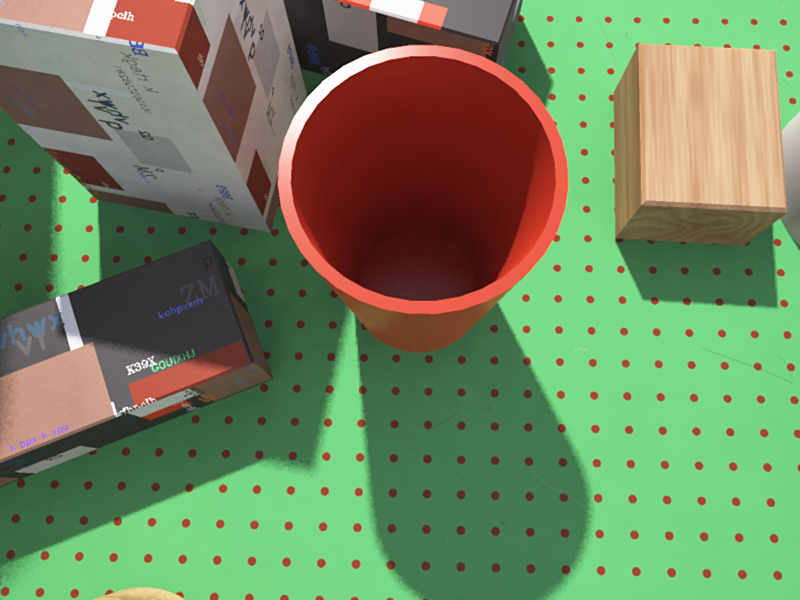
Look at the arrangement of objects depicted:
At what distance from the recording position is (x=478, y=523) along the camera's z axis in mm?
259

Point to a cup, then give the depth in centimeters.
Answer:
[422,189], 25.3 centimeters

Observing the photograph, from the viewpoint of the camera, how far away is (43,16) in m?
0.17

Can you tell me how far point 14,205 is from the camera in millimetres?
291

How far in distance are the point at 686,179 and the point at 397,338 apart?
0.364ft

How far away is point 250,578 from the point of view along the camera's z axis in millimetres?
256

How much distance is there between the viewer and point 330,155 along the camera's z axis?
0.679 feet

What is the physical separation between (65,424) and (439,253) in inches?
5.45

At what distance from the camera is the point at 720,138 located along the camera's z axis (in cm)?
25.6

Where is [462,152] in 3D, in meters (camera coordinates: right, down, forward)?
(0.019, -0.044, 0.225)

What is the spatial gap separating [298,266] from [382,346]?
44 millimetres

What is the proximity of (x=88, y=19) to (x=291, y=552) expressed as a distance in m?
0.18

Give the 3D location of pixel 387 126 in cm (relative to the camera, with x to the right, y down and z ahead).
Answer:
(-0.4, -4.9, 21.5)

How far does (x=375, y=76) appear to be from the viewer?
193mm

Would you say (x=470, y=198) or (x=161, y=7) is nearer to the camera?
(x=161, y=7)

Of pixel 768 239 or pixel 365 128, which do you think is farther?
pixel 768 239

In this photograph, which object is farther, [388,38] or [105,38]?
[388,38]

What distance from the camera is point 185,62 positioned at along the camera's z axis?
0.18 m
